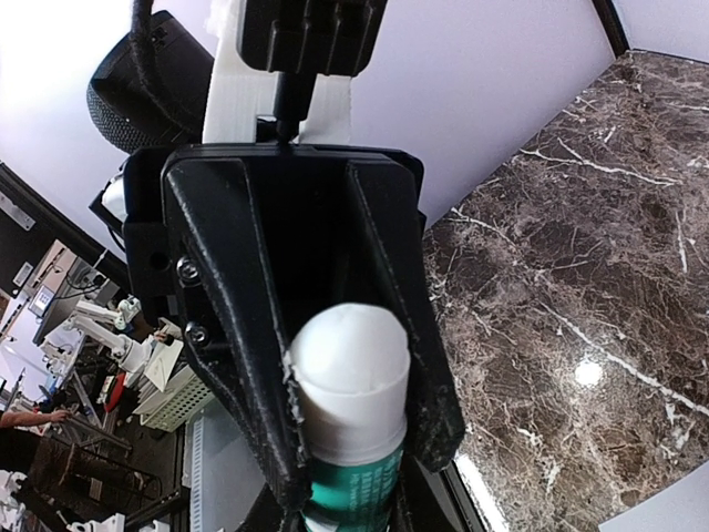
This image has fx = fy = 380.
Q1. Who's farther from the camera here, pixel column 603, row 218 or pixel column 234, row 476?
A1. Pixel column 234, row 476, by depth.

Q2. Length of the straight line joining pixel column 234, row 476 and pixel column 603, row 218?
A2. They're about 67.6cm apart.

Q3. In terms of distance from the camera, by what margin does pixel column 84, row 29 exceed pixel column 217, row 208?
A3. Close to 30.5cm.

